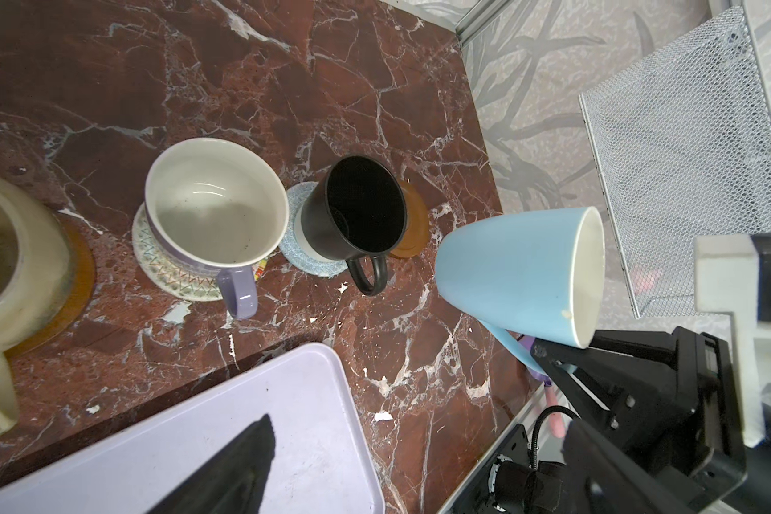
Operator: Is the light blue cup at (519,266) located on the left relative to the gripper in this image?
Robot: No
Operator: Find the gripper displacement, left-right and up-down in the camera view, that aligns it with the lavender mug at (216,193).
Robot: Pointing the fingers straight at the lavender mug at (216,193) calls for a shift of 0.187 metres to the left and 0.019 metres up.
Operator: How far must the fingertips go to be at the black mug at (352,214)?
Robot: The distance separating the black mug at (352,214) from the fingertips is 0.289 metres.
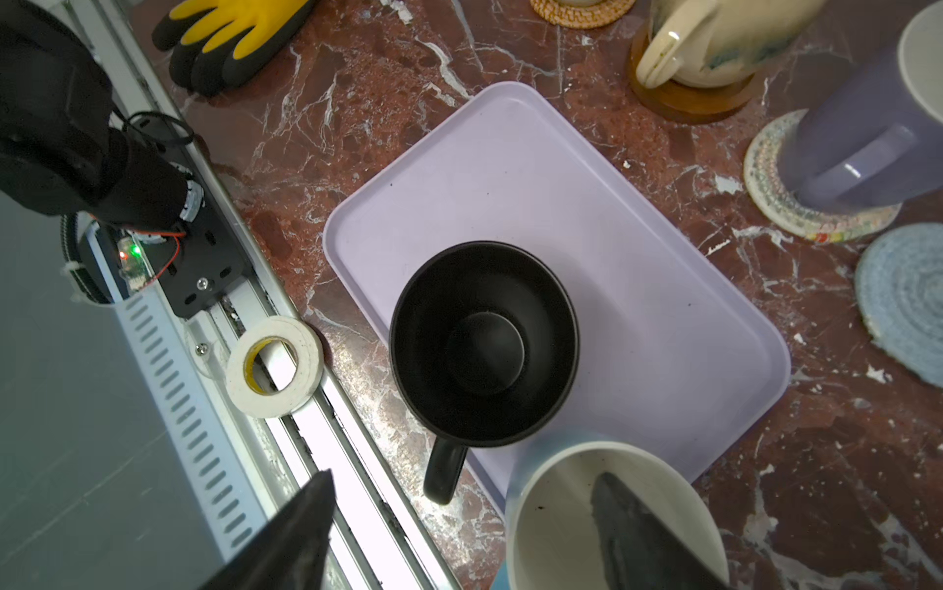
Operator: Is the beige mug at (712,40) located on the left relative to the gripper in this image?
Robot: No
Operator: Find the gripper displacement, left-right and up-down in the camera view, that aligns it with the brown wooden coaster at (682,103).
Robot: Pointing the fingers straight at the brown wooden coaster at (682,103) calls for a shift of 0.181 metres to the right and 0.100 metres up.
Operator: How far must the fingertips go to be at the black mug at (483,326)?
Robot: The distance separating the black mug at (483,326) from the fingertips is 0.158 metres.
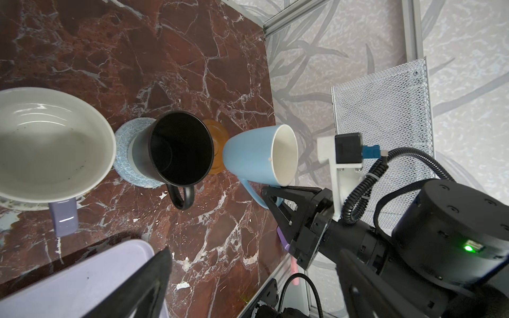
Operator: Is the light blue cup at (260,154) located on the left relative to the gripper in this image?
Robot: No
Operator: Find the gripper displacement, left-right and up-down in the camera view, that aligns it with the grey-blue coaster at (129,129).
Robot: Pointing the fingers straight at the grey-blue coaster at (129,129) calls for a shift of 0.185 metres to the left and 0.004 metres up.
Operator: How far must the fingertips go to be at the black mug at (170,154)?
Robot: The distance separating the black mug at (170,154) from the fingertips is 0.263 metres.
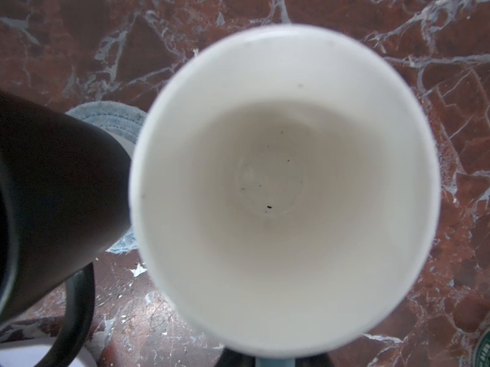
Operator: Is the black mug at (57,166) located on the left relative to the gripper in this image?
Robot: Yes
